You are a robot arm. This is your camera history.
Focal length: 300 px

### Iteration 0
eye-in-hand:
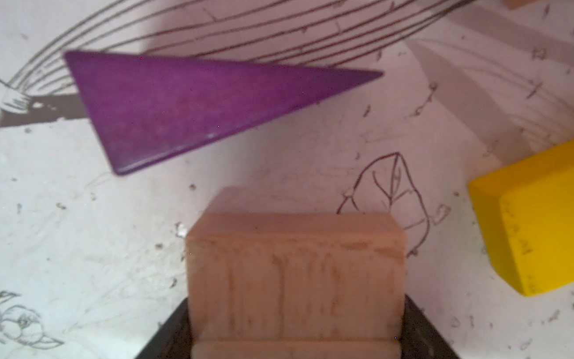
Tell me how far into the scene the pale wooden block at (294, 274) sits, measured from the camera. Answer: The camera is 8.3 cm from the pale wooden block at (294, 274).
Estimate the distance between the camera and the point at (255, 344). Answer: That's 8.8 cm.

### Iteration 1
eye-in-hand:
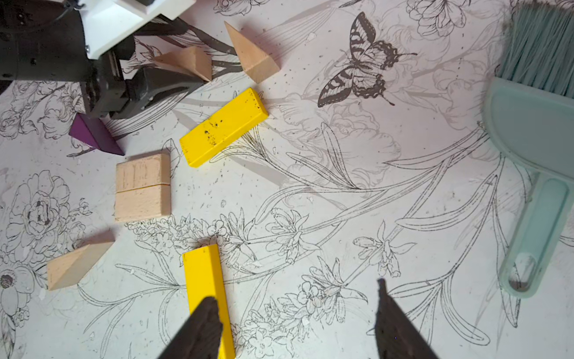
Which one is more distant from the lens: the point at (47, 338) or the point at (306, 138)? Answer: The point at (47, 338) sits farther back.

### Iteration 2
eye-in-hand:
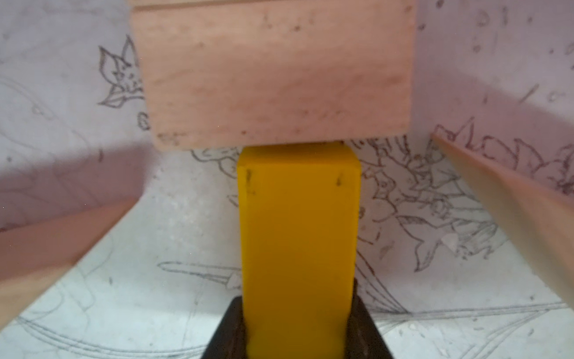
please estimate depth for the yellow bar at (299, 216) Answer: It's 7.5 cm away.
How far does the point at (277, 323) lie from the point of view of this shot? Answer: Depth: 8.7 cm.
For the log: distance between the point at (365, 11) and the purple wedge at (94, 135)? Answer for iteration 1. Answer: Somewhere around 30.7 cm.
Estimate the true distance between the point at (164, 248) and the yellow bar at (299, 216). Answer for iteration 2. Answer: Roughly 4.9 cm.
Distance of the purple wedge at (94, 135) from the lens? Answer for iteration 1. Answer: Looks like 32.8 cm.
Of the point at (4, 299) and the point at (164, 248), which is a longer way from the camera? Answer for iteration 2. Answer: The point at (164, 248) is the farther one.
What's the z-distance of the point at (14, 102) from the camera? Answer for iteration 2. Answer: I'd estimate 8.2 cm.
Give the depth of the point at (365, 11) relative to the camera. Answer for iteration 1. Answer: That's 26.3 cm.
